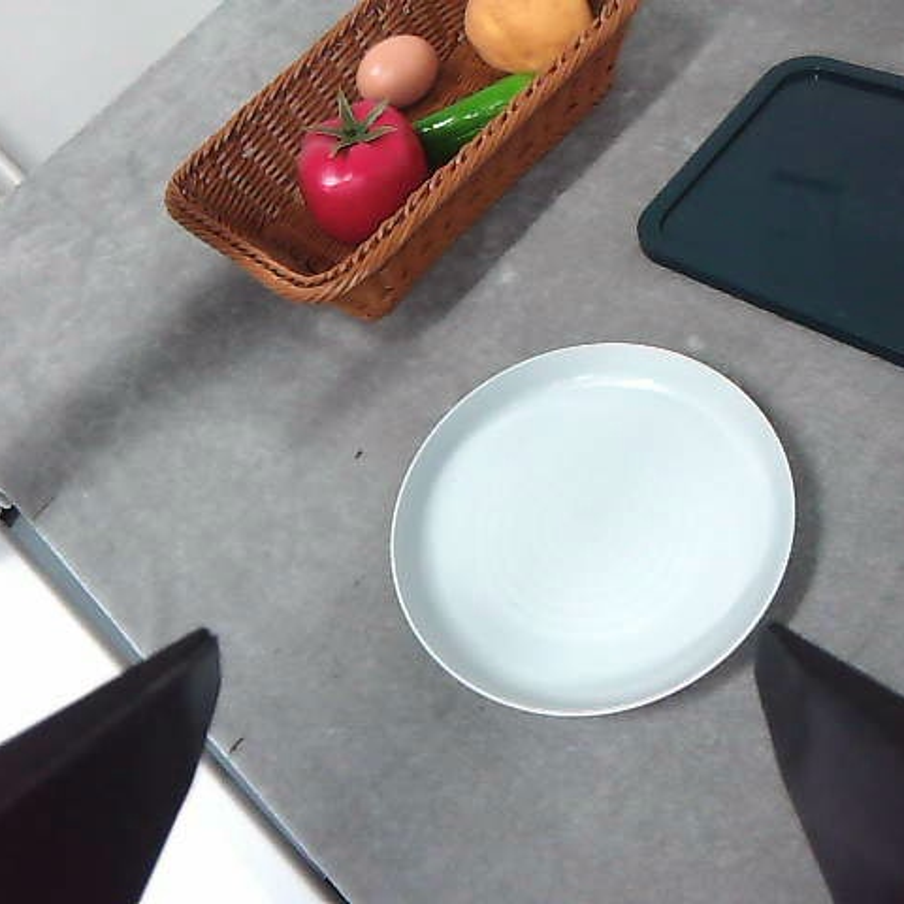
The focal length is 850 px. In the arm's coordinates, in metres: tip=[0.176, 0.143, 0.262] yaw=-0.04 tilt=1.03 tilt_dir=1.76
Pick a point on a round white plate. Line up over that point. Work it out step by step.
Round white plate: pixel (594, 526)
Spot straight below the gripper: (717, 899)
Gap right in the picture ≈ -0.031 m
Gap up in the picture ≈ 0.154 m
Picture right, in the arm's axes = (cos(yaw), sin(yaw)) = (cos(-0.04), sin(-0.04)) = (0.999, -0.040)
Picture up, in the arm's axes = (-sin(yaw), cos(yaw)) = (0.040, 0.999)
Move = gap right × picture right + gap up × picture up = -0.031 × (0.999, -0.040) + 0.154 × (0.040, 0.999) = (-0.025, 0.155) m
Target = tip + move = (0.176, 0.143) + (-0.025, 0.155) = (0.151, 0.298) m
Distance to move = √((-0.025)² + 0.155²) = 0.157 m
Lined up already (within 0.02 m)? 0.157 ≥ 0.02, so no
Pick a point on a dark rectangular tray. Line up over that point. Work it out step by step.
Dark rectangular tray: pixel (887, 226)
Spot straight below the gripper: (717, 899)
Gap right in the picture ≈ 0.130 m
Gap up in the picture ≈ 0.291 m
Picture right, in the arm's axes = (cos(yaw), sin(yaw)) = (cos(-0.04), sin(-0.04)) = (0.999, -0.040)
Picture up, in the arm's axes = (-sin(yaw), cos(yaw)) = (0.040, 0.999)
Move = gap right × picture right + gap up × picture up = 0.130 × (0.999, -0.040) + 0.291 × (0.040, 0.999) = (0.142, 0.286) m
Target = tip + move = (0.176, 0.143) + (0.142, 0.286) = (0.318, 0.429) m
Distance to move = √(0.142² + 0.286²) = 0.319 m
Lined up already (within 0.02 m)? 0.319 ≥ 0.02, so no
